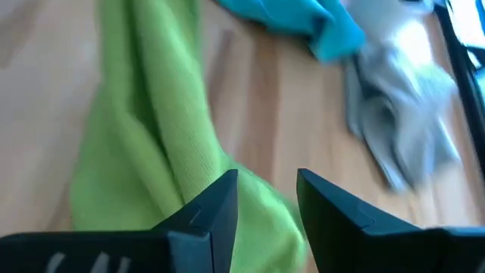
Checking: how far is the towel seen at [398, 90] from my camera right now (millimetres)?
300 mm.
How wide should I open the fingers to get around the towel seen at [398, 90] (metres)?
0.126 m.
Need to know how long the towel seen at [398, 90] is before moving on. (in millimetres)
189 mm.
